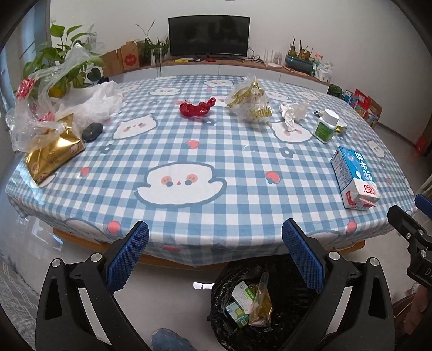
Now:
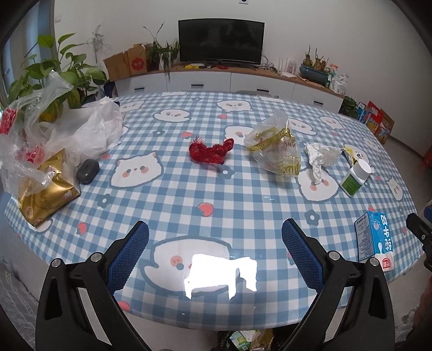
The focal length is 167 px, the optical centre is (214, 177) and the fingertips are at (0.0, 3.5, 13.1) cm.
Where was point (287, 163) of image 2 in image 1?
[258, 108]
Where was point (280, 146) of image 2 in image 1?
[252, 97]
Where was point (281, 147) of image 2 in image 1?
[253, 98]
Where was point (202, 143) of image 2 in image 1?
[190, 103]
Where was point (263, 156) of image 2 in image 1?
[239, 108]
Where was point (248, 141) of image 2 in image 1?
[228, 100]
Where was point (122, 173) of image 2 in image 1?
[123, 129]
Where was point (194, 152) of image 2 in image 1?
[183, 109]
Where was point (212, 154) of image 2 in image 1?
[198, 110]
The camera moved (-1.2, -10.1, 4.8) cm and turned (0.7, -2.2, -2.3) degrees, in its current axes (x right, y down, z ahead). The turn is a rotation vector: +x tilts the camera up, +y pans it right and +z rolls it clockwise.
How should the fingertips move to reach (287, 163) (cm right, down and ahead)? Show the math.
In image 1: (258, 108)
Lens distortion: too large to triangulate
Depth by eye: about 23.3 cm
Right of the camera: about 11.1 cm
Down from the camera: about -2.1 cm
Offset = (right, down, depth) - fingertips = (11.1, -2.1, 23.3) - (0.0, 3.5, 13.1) = (11.1, -5.6, 10.2) cm
Between the fingers? no
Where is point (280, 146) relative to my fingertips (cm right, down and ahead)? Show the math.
In image 1: (252, 97)
Lens distortion: too large to triangulate
Depth by eye: about 23.8 cm
Right of the camera: about 10.0 cm
Down from the camera: about -4.8 cm
Offset = (right, down, depth) - fingertips = (10.0, -4.8, 23.8) - (0.0, 3.5, 13.1) = (10.0, -8.3, 10.7) cm
Between the fingers? no
